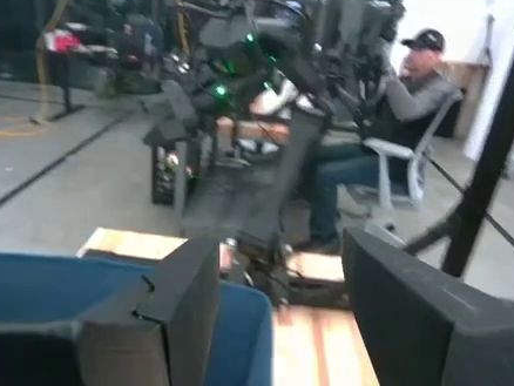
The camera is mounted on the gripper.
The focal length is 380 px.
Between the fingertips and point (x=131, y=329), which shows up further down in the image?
point (x=131, y=329)

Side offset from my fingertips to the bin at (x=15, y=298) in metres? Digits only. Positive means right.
-0.278

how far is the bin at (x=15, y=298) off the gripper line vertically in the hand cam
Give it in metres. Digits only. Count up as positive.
-0.218

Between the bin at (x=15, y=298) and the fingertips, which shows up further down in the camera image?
the bin at (x=15, y=298)

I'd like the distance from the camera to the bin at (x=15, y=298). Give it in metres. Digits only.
0.426

